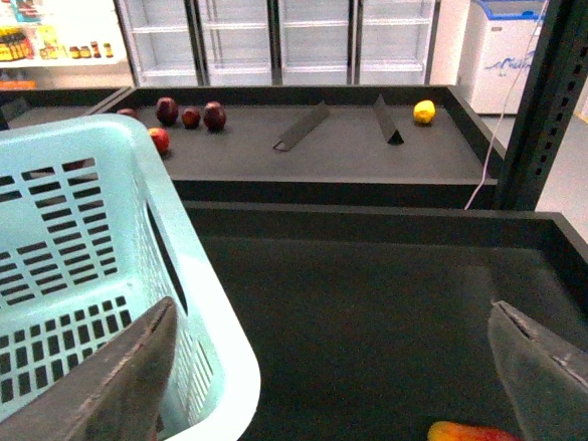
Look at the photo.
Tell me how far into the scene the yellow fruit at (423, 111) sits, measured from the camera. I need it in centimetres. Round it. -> It's about 132 cm away.
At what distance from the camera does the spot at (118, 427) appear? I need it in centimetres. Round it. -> Close to 7 cm.
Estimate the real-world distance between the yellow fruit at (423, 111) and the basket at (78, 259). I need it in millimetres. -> Roughly 1185 mm in a straight line.
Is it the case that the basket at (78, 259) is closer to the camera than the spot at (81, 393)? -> no
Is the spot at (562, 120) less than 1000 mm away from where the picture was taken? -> yes
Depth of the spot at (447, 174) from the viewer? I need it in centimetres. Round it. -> The camera is 102 cm from the spot at (447, 174).
